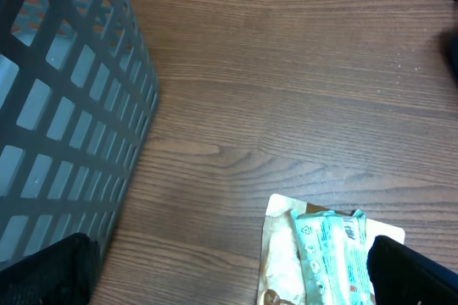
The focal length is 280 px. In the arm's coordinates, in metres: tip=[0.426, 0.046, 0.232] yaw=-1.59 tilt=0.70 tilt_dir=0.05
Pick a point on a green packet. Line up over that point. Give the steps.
Green packet: pixel (331, 233)
Going straight down, the gripper lands at: (237, 230)
Offset right in the picture: about 0.098 m
Offset up in the picture: about -0.001 m
Picture right, in the arm's axes = (cos(yaw), sin(yaw)) = (cos(-1.59), sin(-1.59)) = (-0.019, -1.000)
Picture up, in the arm's axes = (-sin(yaw), cos(yaw)) = (1.000, -0.019)
Move = offset right * picture right + offset up * picture up = 0.098 * (-0.019, -1.000) + (-0.001) * (1.000, -0.019) = (-0.003, -0.098) m
Goal = tip + move = (0.426, 0.046) + (-0.003, -0.098) = (0.423, -0.052) m
Length of the move = sqrt((-0.003)^2 + (-0.098)^2) = 0.098 m
Lined up before the move (within 0.02 m)? 0.098 >= 0.02, so no
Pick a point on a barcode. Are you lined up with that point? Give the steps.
Barcode: pixel (348, 219)
Going straight down, the gripper lands at: (237, 230)
Offset right in the picture: about 0.120 m
Offset up in the picture: about 0.012 m
Picture right, in the arm's axes = (cos(yaw), sin(yaw)) = (cos(-1.59), sin(-1.59)) = (-0.019, -1.000)
Picture up, in the arm's axes = (-sin(yaw), cos(yaw)) = (1.000, -0.019)
Move = offset right * picture right + offset up * picture up = 0.120 * (-0.019, -1.000) + 0.012 * (1.000, -0.019) = (0.010, -0.120) m
Goal = tip + move = (0.426, 0.046) + (0.010, -0.120) = (0.436, -0.074) m
Length of the move = sqrt(0.010^2 + (-0.120)^2) = 0.120 m
Lined up (within 0.02 m)? 0.120 >= 0.02, so no
